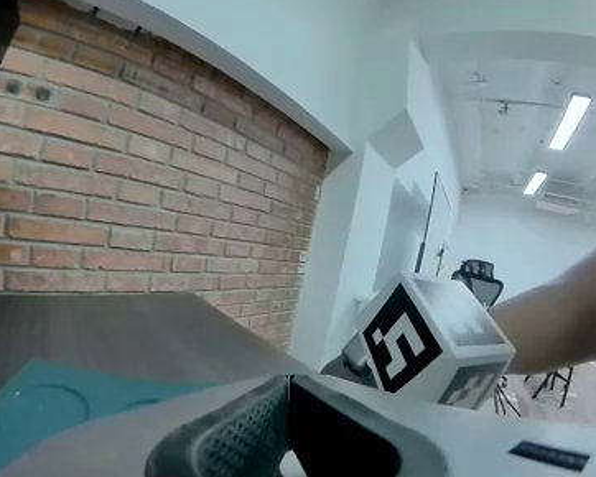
The depth of point (185, 51) is 22.6 in.
From the lens, point (310, 236) is about 45.7 in away.
Out of point (425, 60) and point (251, 86), closest to the camera is point (251, 86).
